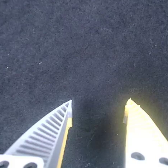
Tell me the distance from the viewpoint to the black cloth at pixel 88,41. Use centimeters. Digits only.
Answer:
14.3
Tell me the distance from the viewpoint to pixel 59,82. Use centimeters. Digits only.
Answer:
14.5
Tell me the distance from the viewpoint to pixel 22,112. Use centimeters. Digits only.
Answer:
14.4
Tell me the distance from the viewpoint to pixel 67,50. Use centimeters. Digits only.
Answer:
14.2
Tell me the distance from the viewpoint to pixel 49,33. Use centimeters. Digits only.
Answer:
13.7
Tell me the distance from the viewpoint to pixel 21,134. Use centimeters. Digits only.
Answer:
14.7
